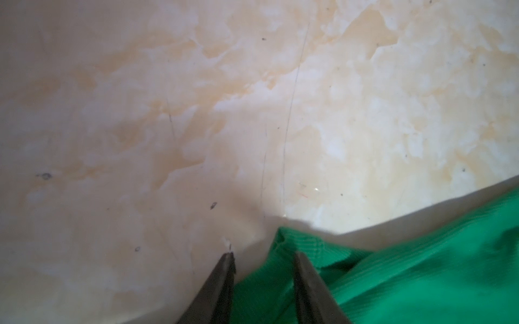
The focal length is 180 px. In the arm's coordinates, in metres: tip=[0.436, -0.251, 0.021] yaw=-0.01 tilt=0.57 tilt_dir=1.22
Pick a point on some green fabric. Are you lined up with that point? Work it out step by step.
Green fabric: at (446, 277)
Spot straight below the gripper: (257, 257)
Gap right in the image ~ 0.118 m
Gap up in the image ~ -0.018 m
Image right, in the arm's axes = (cos(yaw), sin(yaw)) = (cos(-0.01), sin(-0.01)) = (1.000, -0.010)
Image up, in the arm's axes = (-sin(yaw), cos(yaw)) = (0.010, 1.000)
Move = gap right * image right + gap up * image up = 0.118 * (1.000, -0.010) + (-0.018) * (0.010, 1.000) = (0.118, -0.019) m
New position = tip + move = (0.436, -0.251) + (0.118, -0.019) = (0.554, -0.270) m
Length of the move = sqrt(0.118**2 + (-0.019)**2) = 0.120 m
Lined up (within 0.02 m)? 0.120 >= 0.02, so no
